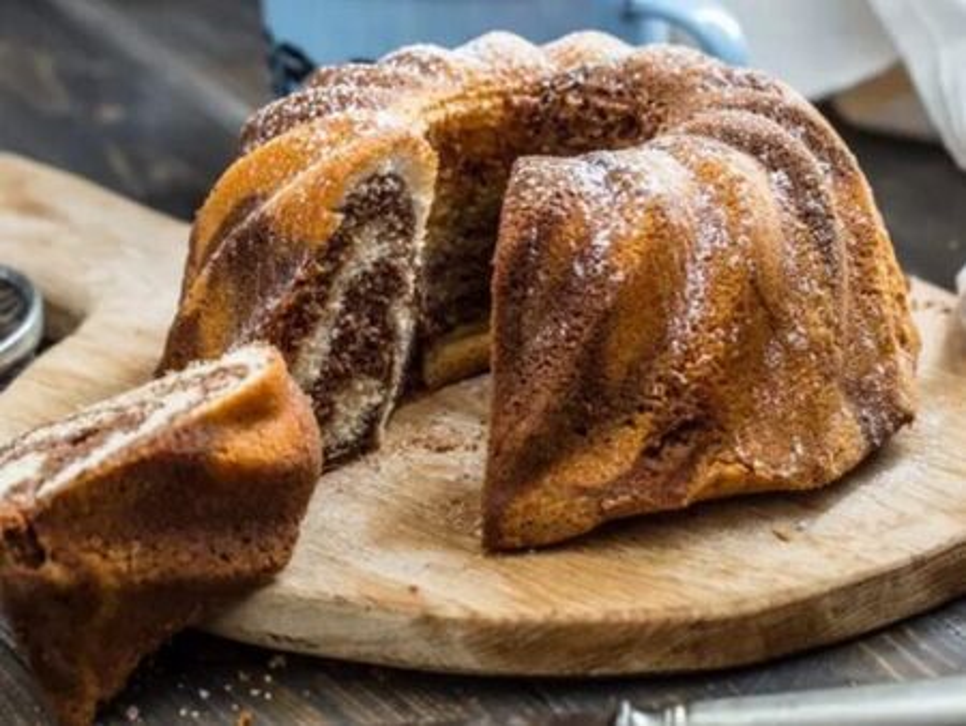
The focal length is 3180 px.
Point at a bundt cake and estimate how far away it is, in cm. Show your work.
Location: (567, 271)
Edges: (207, 207), (915, 336)
Apparent span = √((915 − 207)² + (336 − 207)²) = 720 px
True span ≈ 21.5 cm
Depth = focal length × true span ÷ apparent span = 3180 × 21.5 ÷ 720 = 95.0 cm
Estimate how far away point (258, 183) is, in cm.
97.2
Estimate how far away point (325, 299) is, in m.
0.955
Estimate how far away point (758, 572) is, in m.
0.899
